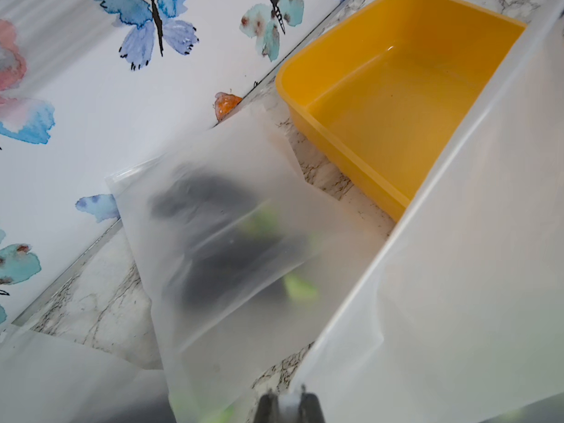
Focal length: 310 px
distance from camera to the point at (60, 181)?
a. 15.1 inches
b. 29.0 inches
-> a
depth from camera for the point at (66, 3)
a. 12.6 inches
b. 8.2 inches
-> a
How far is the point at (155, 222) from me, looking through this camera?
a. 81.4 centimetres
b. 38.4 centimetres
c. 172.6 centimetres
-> b
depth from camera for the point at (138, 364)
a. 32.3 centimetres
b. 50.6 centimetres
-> a
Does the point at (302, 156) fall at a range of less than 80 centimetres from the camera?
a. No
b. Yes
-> b
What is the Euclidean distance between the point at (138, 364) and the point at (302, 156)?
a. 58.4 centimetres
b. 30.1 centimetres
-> b
